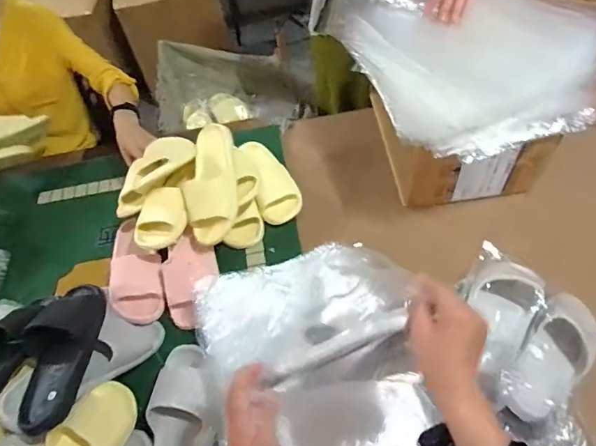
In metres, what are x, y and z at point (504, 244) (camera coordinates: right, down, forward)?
(0.499, 0.052, 1.046)

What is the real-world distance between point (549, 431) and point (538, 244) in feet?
1.543

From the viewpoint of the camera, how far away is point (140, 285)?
88.2 cm

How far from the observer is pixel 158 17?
1.793m

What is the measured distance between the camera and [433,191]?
34.69 inches

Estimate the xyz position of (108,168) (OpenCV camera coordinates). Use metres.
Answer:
(-0.517, -0.147, 1.201)

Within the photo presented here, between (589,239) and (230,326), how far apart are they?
31.01 inches

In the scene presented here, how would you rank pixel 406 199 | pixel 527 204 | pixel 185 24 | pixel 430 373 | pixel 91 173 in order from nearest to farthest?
1. pixel 430 373
2. pixel 406 199
3. pixel 527 204
4. pixel 91 173
5. pixel 185 24

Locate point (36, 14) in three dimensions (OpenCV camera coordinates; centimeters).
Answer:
(-62.5, -49.7, 106.2)

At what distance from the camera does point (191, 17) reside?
1836 mm

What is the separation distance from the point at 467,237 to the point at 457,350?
2.447 ft

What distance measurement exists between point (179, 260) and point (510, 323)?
592 millimetres

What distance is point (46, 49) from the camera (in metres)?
1.089

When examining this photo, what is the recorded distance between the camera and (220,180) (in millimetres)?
839

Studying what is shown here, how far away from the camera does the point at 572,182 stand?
976 mm

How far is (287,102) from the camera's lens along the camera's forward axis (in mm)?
1410

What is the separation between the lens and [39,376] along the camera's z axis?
2.201 feet

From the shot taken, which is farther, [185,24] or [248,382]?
[185,24]

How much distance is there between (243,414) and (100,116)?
1084 millimetres

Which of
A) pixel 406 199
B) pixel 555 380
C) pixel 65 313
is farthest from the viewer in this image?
pixel 406 199

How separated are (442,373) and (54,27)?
116.2 centimetres

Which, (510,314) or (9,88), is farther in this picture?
(9,88)

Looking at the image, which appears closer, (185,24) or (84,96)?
(84,96)
